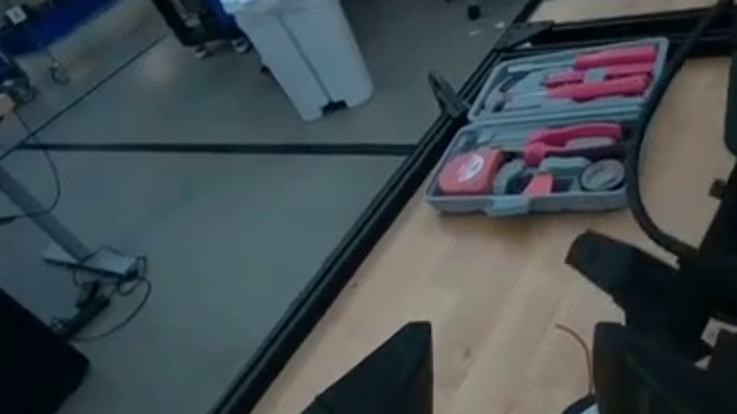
depth at point <375, 394>: 7.6 centimetres.
real distance point <151, 76> to point <133, 325>: 291.3 centimetres.
camera-to-point <680, 12> distance: 66.4 centimetres.
point <151, 76> z-depth: 476.7 centimetres.
point <133, 325> minus point <542, 175> depth: 173.4 centimetres.
